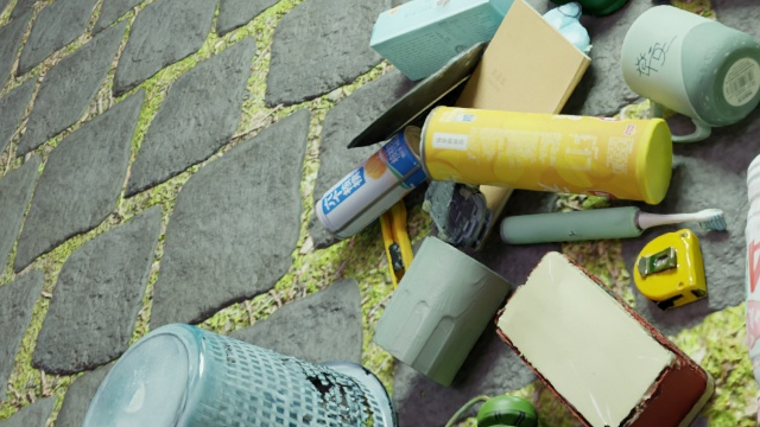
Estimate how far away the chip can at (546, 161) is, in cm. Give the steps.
Edge pixels: (422, 135), (673, 164)
Real span parallel to the image plane: about 21.9 cm
Span in pixels = sqrt((673 - 422)^2 + (164 - 135)^2) = 253 px
Focal length: about 1090 px
Depth = focal length * real span / span in pixels = 1090 * 21.9 / 253 = 94.4 cm
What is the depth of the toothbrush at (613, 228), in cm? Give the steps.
Edge pixels: (499, 231), (725, 215)
Real span parallel to the image plane: about 19.2 cm
Span in pixels = sqrt((725 - 499)^2 + (231 - 215)^2) = 227 px
Depth = focal length * real span / span in pixels = 1090 * 19.2 / 227 = 92.2 cm
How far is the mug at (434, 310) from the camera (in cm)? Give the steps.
Edge pixels: (473, 257), (406, 365)
Real span parallel to the image plane: about 11.2 cm
Span in pixels = sqrt((473 - 406)^2 + (365 - 257)^2) = 127 px
Depth = focal length * real span / span in pixels = 1090 * 11.2 / 127 = 96.1 cm
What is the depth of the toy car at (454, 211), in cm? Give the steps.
Edge pixels: (458, 183), (458, 247)
Real span parallel to the image plane: about 6.0 cm
Span in pixels = 247 - 183 = 64 px
Depth = focal length * real span / span in pixels = 1090 * 6.0 / 64 = 102.2 cm
